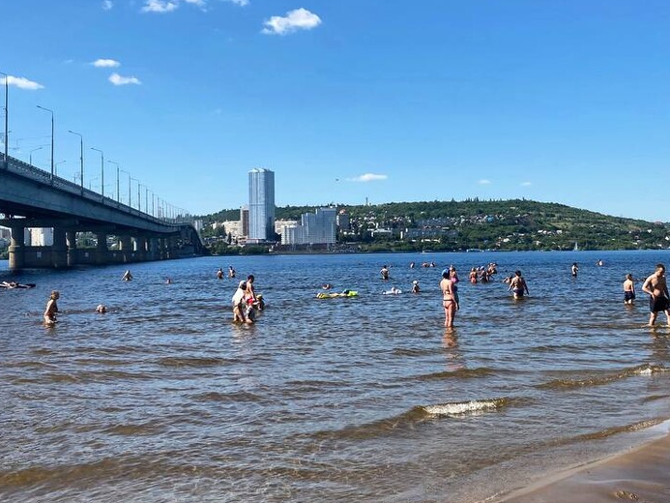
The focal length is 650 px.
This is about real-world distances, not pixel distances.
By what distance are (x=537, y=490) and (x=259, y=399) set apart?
700 centimetres

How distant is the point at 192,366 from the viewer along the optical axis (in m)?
17.1

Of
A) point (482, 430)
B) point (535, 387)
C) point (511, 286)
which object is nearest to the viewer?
point (482, 430)

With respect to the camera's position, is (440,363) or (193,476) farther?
(440,363)

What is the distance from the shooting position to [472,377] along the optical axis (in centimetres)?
1408

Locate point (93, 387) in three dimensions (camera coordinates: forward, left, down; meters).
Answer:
(14.53, 5.05, 2.85)

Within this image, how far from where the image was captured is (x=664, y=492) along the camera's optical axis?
638cm

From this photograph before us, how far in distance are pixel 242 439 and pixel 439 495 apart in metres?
3.70

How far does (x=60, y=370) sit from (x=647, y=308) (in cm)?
2427

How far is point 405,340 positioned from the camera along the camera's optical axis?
20.4 metres

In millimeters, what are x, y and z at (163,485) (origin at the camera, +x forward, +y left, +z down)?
(8070, 1976, 2737)

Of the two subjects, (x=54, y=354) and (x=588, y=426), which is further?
(x=54, y=354)

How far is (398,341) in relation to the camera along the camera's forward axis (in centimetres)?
2028

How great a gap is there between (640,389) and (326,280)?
5549 centimetres

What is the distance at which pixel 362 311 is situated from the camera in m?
31.3

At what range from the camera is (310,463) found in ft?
28.2

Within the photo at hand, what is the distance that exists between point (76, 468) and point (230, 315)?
22809 mm

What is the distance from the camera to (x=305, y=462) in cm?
867

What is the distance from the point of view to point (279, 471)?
8367 mm

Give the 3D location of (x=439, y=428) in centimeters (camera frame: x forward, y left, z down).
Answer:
(1006, -164, 272)

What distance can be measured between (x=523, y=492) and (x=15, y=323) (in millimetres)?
26676

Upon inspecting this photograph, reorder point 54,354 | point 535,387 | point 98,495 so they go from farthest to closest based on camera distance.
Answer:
point 54,354
point 535,387
point 98,495
